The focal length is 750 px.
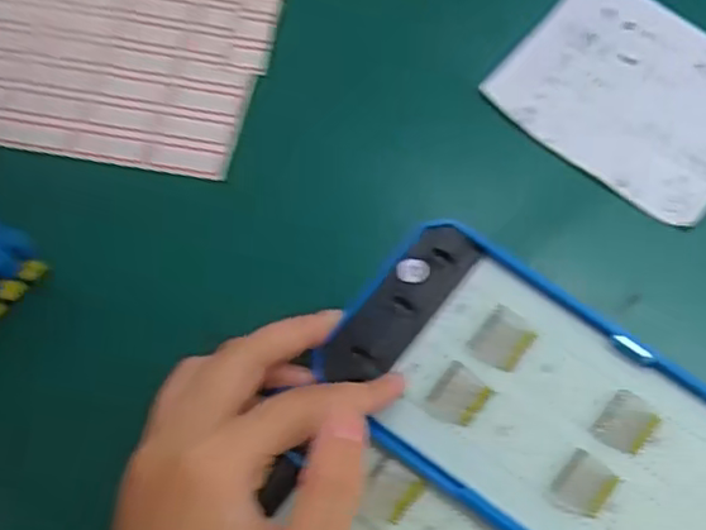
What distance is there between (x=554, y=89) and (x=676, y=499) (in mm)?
191

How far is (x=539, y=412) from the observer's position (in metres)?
0.279

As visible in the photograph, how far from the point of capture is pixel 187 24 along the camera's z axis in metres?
0.396

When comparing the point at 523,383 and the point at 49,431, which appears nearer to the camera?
the point at 523,383

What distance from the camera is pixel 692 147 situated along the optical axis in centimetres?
31.7

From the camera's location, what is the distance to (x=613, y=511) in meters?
0.254

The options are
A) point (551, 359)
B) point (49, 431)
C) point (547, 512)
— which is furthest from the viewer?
point (49, 431)

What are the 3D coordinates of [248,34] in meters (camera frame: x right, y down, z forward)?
(-0.042, -0.104, 0.386)

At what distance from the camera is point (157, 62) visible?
1.263 feet

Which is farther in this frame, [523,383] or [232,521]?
[523,383]

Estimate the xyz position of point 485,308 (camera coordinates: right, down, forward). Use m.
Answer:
(0.055, 0.017, 0.301)

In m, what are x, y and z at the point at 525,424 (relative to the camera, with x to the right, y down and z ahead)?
(0.067, 0.061, 0.278)

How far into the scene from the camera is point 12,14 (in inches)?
15.87

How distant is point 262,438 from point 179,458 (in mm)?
25

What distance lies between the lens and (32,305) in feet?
1.151

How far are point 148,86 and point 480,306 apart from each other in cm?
18.3

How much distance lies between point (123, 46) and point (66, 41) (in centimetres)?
2.5

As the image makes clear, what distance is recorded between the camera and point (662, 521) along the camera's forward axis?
0.249 m

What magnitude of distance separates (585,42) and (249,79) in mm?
155

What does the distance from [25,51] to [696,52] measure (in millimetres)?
304

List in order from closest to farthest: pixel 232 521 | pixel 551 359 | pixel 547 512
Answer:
pixel 232 521, pixel 547 512, pixel 551 359

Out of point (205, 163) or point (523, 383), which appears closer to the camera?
point (523, 383)

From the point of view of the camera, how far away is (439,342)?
0.977 feet
